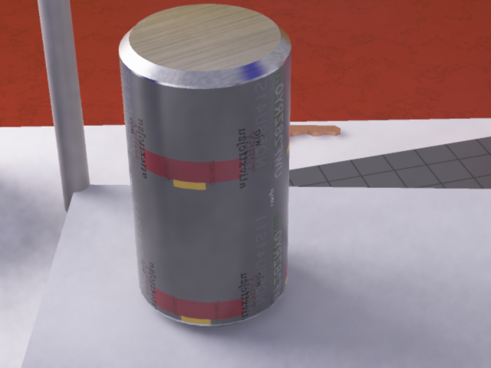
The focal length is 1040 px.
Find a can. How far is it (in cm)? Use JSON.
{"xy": [209, 160], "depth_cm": 39.0}
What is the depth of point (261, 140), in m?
0.394
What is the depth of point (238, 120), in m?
0.383
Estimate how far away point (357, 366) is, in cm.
42.1
